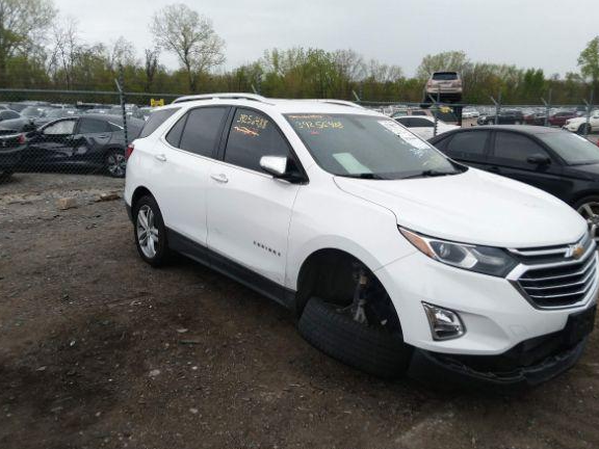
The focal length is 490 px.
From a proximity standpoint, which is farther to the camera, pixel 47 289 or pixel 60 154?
pixel 60 154

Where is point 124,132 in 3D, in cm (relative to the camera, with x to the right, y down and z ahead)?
(-369, -194, 1035)

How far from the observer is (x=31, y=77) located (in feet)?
77.3

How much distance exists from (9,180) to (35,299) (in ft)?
24.8

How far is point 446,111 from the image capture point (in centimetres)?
2242

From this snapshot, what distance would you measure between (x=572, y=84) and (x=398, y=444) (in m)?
67.5

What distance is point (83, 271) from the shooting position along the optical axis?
16.1 feet

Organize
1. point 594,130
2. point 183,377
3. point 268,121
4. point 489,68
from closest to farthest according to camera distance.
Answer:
1. point 183,377
2. point 268,121
3. point 594,130
4. point 489,68

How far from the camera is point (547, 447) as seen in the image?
246 cm

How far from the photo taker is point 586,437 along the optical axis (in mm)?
2532

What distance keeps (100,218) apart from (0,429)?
4852 millimetres

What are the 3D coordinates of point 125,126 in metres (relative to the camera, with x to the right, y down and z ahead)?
(-3.54, -2.00, 9.98)

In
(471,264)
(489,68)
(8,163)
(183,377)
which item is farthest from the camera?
(489,68)

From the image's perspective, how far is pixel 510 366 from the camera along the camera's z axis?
8.11 ft

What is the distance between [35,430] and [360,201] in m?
2.13

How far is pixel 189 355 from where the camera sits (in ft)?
11.0

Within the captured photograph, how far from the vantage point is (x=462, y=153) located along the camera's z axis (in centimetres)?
743

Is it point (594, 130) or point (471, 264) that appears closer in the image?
point (471, 264)

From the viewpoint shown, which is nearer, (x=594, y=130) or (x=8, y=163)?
(x=8, y=163)

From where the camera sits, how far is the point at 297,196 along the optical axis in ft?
10.5

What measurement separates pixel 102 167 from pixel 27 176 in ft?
5.41

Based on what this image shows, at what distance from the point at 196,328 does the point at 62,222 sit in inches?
163

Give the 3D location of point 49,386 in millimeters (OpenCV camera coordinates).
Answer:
(-1507, 974, 3001)
